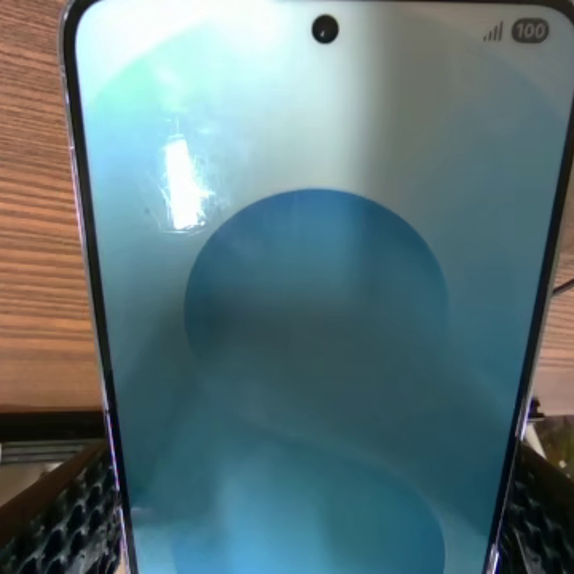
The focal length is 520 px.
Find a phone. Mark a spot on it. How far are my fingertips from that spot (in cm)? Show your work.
Where the fingertips would meet: pixel (307, 471), depth ≈ 9.5 cm
Phone: pixel (322, 142), depth ≈ 6.9 cm
Ahead = object depth − fingertip depth = 6.9 − 9.5 = -2.6 cm
Right of the fingertips ≈ 0.2 cm
Down from the fingertips ≈ -5.3 cm
Distance = √(ahead² + right² + down²) = √((-2.6)² + 0.2² + (-5.3)²) = 5.9 cm
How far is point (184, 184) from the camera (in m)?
0.071
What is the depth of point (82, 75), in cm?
6.7
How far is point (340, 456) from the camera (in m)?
0.086
